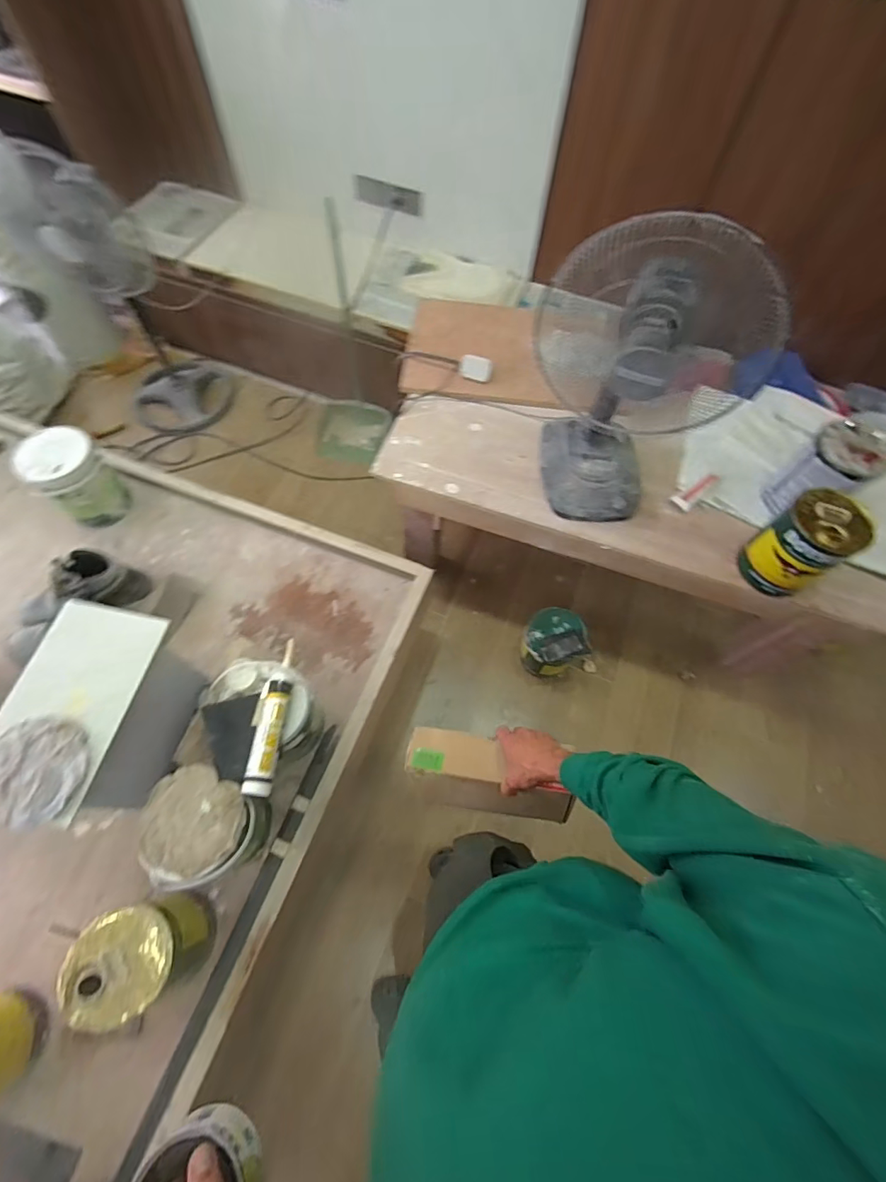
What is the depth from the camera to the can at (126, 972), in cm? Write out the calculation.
Edges: (62, 1020), (205, 894)
Actual span across the view ≈ 33.9 cm
Span in pixels = √((205 − 62)² + (1020 − 894)²) = 191 px
Focal length ≈ 480 px
Distance from the camera = focal length × actual span / span in pixels = 480 × 33.9 / 191 = 85.2 cm
